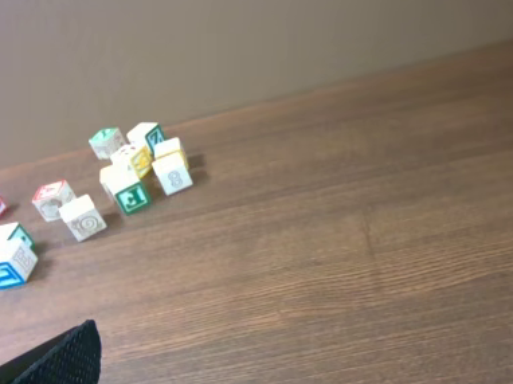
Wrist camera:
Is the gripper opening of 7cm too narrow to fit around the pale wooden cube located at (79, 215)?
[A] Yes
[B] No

[B]

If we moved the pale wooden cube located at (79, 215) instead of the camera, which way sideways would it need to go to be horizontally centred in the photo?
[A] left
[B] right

[B]

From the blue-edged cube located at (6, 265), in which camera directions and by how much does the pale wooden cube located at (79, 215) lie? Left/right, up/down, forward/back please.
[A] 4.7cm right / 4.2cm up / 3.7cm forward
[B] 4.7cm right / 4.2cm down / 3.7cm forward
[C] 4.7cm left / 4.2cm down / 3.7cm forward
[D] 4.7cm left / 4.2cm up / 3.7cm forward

[A]

